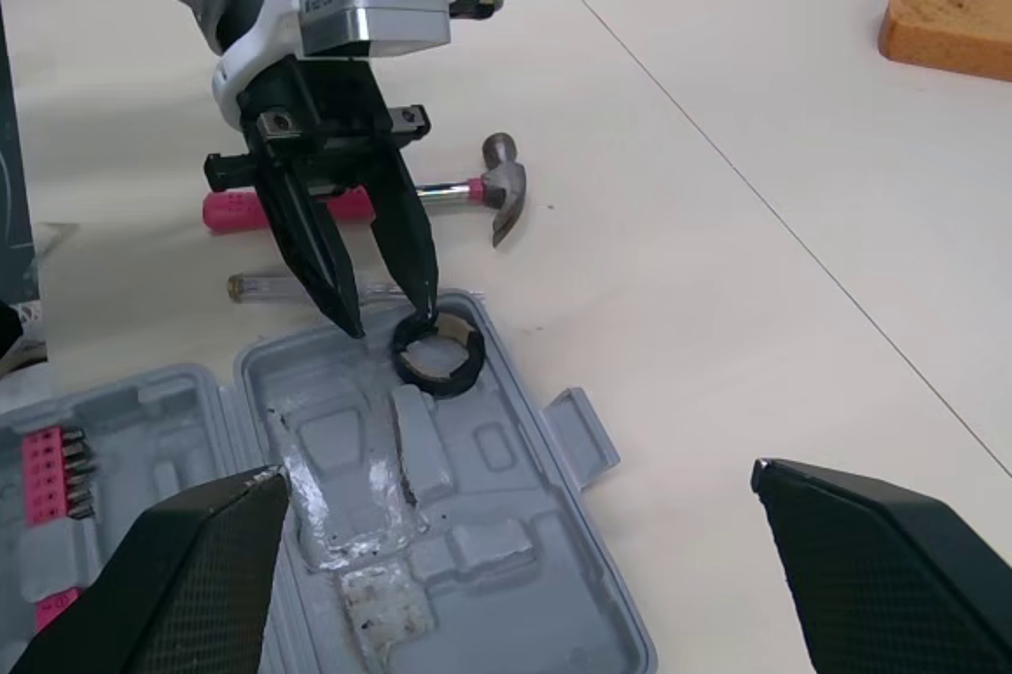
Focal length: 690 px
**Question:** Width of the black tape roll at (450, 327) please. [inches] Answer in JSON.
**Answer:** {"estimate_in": 1.7}

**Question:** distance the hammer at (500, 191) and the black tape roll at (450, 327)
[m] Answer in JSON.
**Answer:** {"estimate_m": 0.098}

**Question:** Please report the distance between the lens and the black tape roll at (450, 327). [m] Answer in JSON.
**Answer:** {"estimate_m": 0.330}

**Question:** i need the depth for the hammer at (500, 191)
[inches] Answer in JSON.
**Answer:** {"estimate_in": 14.9}

